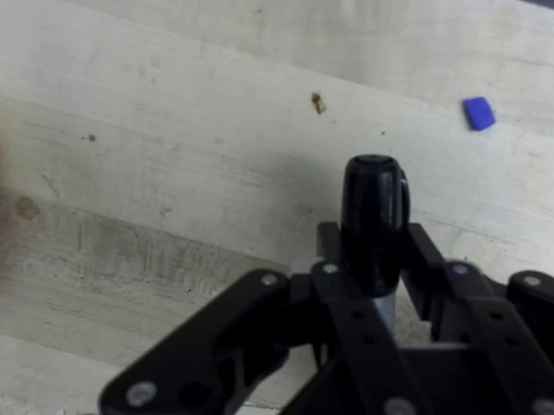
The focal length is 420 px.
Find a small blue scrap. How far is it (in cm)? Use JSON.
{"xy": [478, 110], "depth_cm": 17.2}
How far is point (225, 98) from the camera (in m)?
0.18
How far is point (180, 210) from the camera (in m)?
0.20
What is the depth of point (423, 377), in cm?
8.7
